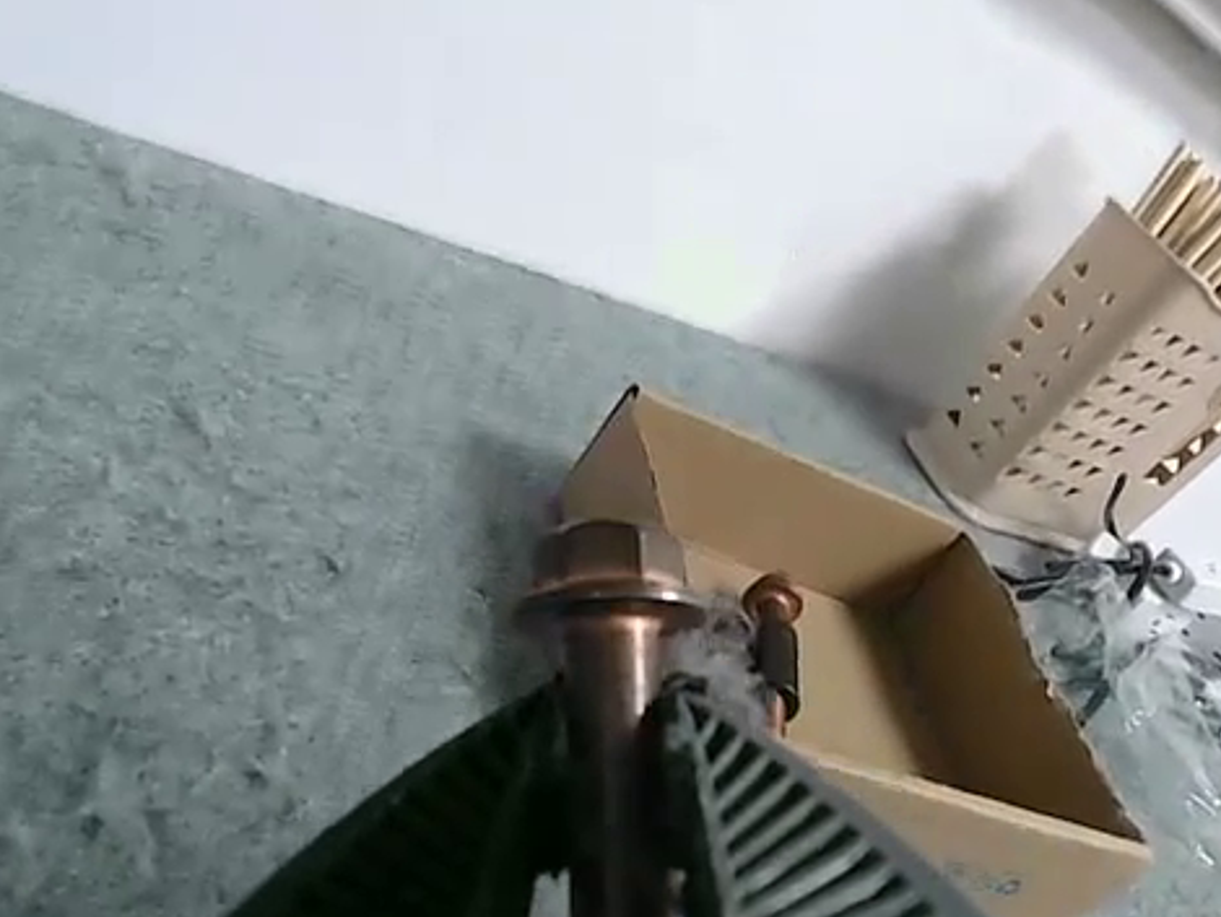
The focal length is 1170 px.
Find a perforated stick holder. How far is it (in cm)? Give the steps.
Pixel: (1123, 372)
Opposite edges: (1002, 528), (1209, 288)
Span in pixels = √((1209 - 1002)² + (528 - 288)²) = 317 px
True span ≈ 15.6 cm
Depth = focal length · true span / span in pixels = 1170 · 15.6 / 317 = 57.6 cm
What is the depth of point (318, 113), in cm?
44.1
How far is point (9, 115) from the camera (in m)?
0.382
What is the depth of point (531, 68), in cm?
46.3
